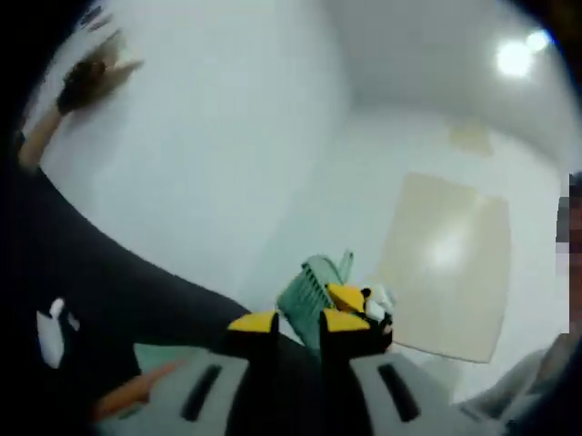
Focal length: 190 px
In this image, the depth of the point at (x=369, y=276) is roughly 675 millimeters.
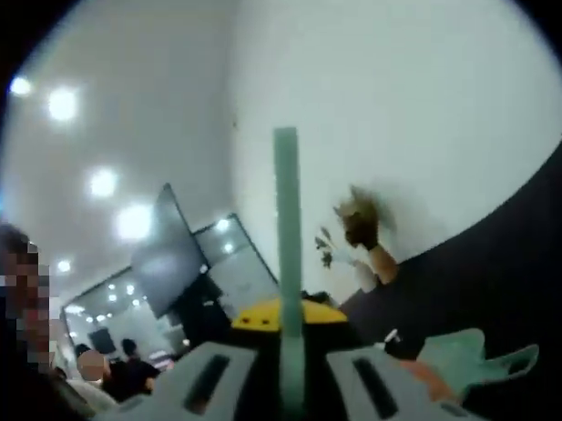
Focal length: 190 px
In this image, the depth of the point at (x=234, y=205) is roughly 2806 millimeters.
